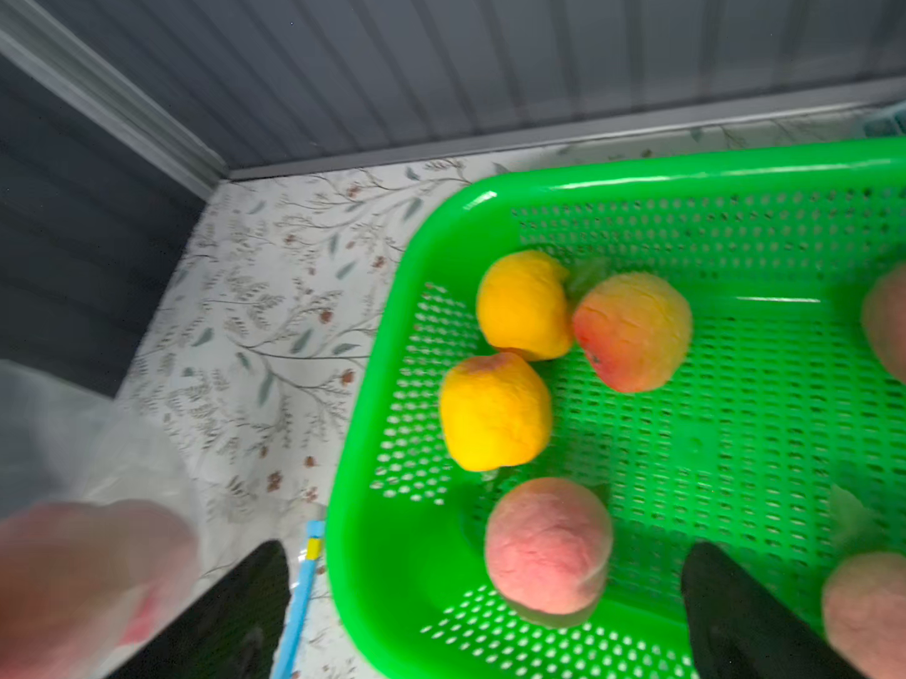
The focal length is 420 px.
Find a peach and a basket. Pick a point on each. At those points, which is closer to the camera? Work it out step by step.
Peach: pixel (632, 320), depth ≈ 21.8 cm
Basket: pixel (770, 231), depth ≈ 24.0 cm
Comparison: 21.8 < 24.0
Answer: peach
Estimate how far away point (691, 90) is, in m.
0.361
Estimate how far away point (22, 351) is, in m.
0.467
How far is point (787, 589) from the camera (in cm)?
22.1
